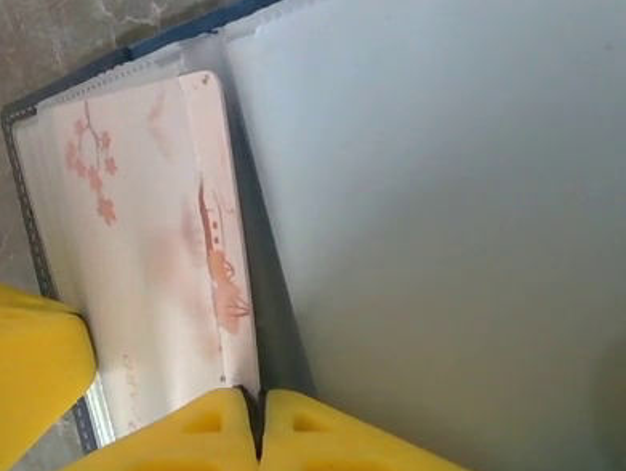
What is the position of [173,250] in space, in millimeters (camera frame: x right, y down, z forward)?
(-23, 2, 103)

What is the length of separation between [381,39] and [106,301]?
0.263ft

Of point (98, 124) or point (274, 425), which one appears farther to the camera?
point (98, 124)

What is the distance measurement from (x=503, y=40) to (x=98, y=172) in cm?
7.7

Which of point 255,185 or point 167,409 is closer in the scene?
point 255,185

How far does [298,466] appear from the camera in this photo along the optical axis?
0.071 m

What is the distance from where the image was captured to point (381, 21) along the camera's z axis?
0.245ft

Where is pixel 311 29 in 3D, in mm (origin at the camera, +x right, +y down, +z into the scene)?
(0, -27, 81)

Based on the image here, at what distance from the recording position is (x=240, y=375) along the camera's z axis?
98 millimetres

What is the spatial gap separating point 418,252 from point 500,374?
0.017 m

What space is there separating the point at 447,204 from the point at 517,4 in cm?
2.4

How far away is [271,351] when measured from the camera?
10.2 centimetres

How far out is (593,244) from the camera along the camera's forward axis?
6.8 cm

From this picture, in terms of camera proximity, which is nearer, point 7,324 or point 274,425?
point 274,425

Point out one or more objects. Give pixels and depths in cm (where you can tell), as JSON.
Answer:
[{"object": "card", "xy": [146, 242], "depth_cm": 10.9}, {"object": "large empty clear sleeve", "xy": [497, 258]}]

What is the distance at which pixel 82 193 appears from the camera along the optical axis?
121 millimetres

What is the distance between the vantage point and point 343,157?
0.082 meters

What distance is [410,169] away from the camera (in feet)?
0.253
